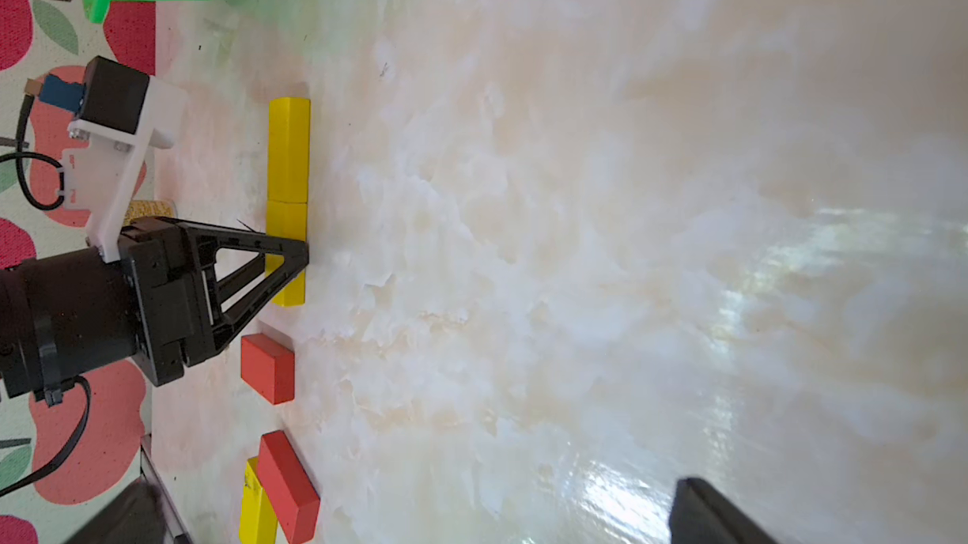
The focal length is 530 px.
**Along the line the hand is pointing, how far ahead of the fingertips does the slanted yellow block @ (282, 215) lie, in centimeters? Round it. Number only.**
23

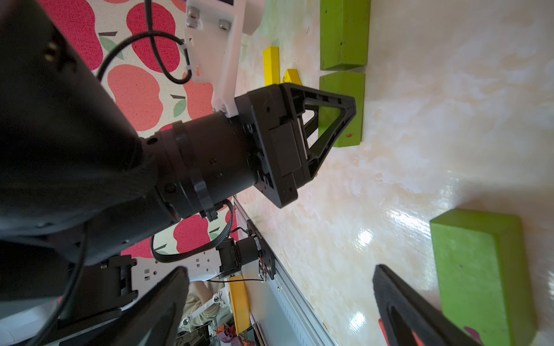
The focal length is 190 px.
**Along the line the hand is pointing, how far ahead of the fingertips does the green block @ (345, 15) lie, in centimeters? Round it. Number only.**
12

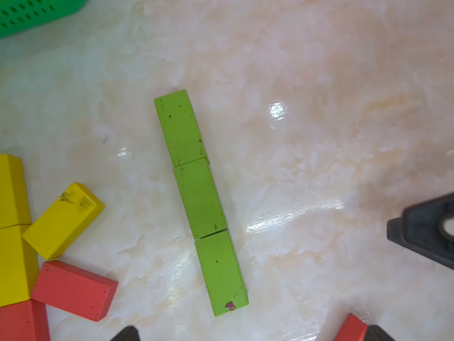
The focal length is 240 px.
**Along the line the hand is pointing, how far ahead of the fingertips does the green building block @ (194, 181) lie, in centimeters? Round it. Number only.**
13

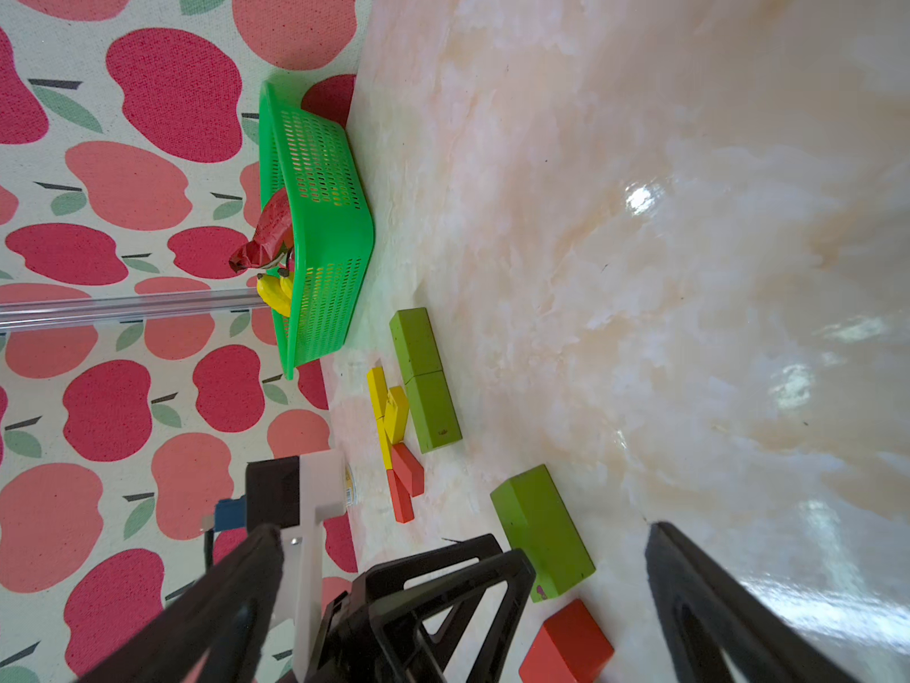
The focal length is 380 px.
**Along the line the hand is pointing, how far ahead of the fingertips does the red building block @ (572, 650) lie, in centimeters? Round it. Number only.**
5

